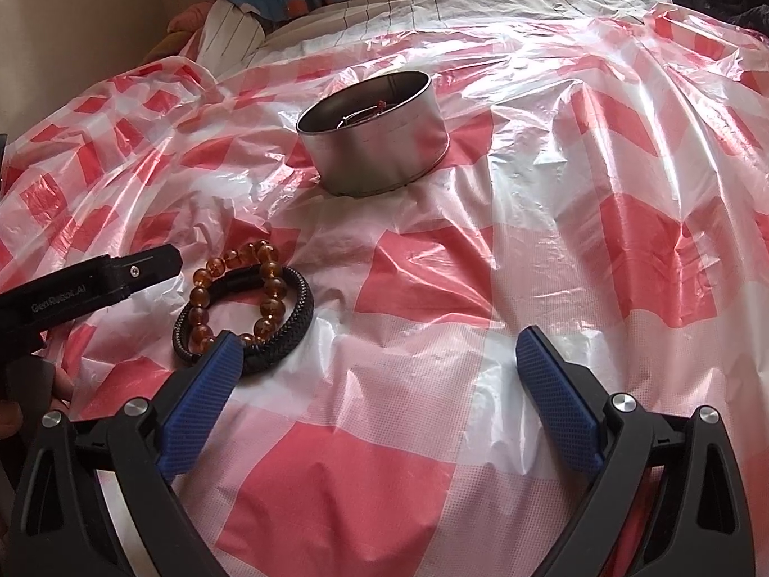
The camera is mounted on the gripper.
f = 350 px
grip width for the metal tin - 8.7 cm
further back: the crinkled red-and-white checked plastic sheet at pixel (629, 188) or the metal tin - The metal tin
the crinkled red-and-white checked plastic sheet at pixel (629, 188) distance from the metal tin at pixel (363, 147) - 14.5 cm
